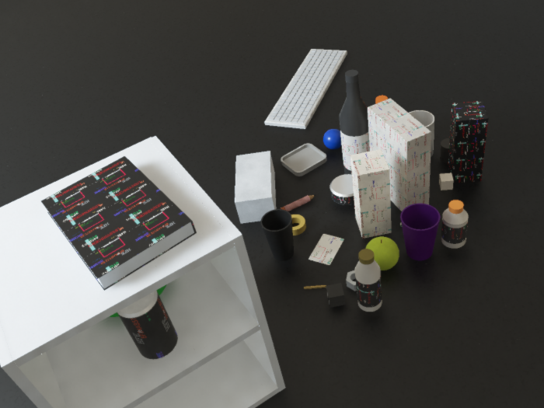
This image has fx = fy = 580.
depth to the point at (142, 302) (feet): 2.9
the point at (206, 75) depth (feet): 6.7
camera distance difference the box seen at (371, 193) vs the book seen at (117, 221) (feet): 1.4
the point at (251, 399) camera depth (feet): 3.6
